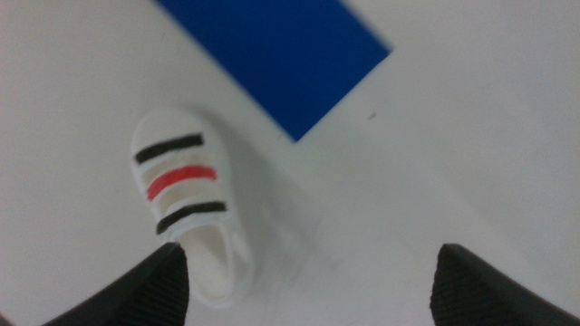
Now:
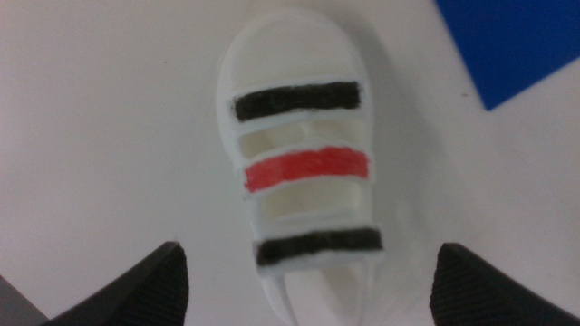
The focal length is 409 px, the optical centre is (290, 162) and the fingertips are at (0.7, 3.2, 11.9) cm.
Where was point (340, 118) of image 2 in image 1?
[197, 150]
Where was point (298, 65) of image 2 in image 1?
[173, 130]
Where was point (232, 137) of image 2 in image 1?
[139, 176]
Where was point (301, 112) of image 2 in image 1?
[172, 151]
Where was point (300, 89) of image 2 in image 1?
[169, 140]
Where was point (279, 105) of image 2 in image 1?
[159, 150]
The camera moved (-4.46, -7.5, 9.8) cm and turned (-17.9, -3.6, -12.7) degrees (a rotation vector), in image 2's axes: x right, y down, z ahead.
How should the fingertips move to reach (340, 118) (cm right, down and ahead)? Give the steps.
In image 1: (197, 150)
Lens distortion: small
Corrected for the turn = (197, 150) rotated by (17.9, 3.6, 12.7) degrees = (238, -1)
Shift in y = -1 - 118 = -119 px
Pixels from centre = -1 - 162 = -163 px
Depth = (focal length * move down - pixels from centre * move ahead) / shift = (409 * (-7.5) - (-163) * 9.8) / (-119) = (-3067.5 - (-1597.4)) / (-119) = -1470.1 / (-119) = 12.4 cm
Right of the camera = (x - centre x) * depth / focal length = (340 - 290) * 12.4 / 409 = 1.5 cm
Down from the camera = (y - centre y) * depth / focal length = (118 - 162) * 12.4 / 409 = -1.3 cm
From the fingertips = (right, down, depth) - fingertips = (1.5, -1.3, 12.4) - (0.7, 3.2, 11.9) = (0.8, -4.5, 0.5) cm
Would closing now pinch that exact spot? no
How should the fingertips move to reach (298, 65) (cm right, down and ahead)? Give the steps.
In image 1: (173, 130)
Lens distortion: small
Corrected for the turn = (173, 130) rotated by (17.9, 3.6, 12.7) degrees = (217, -29)
Shift in y = -29 - 65 = -94 px
Pixels from centre = -29 - 162 = -191 px
Depth = (focal length * move down - pixels from centre * move ahead) / shift = (409 * (-7.5) - (-191) * 9.8) / (-94) = (-3067.5 - (-1871.8)) / (-94) = -1195.7 / (-94) = 12.7 cm
Right of the camera = (x - centre x) * depth / focal length = (298 - 290) * 12.7 / 409 = 0.2 cm
Down from the camera = (y - centre y) * depth / focal length = (65 - 162) * 12.7 / 409 = -3.0 cm
From the fingertips = (right, down, depth) - fingertips = (0.2, -3.0, 12.7) - (0.7, 3.2, 11.9) = (-0.5, -6.2, 0.8) cm
Would closing now pinch that exact spot? no
